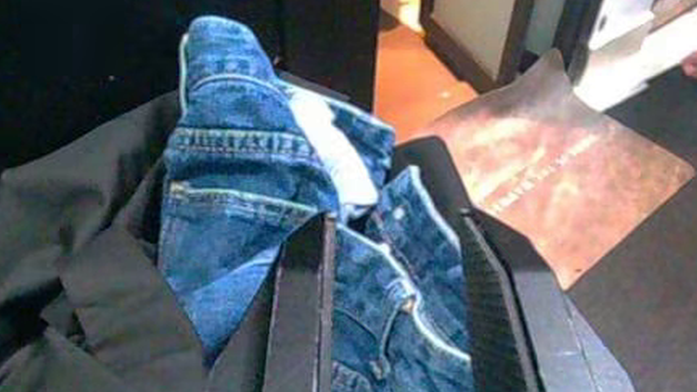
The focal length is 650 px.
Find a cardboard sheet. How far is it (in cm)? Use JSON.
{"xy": [557, 162], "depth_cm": 106.4}
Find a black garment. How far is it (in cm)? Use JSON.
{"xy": [58, 379], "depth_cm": 20.6}
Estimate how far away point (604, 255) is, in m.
0.945
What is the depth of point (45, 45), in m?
0.347
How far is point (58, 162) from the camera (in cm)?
34.1
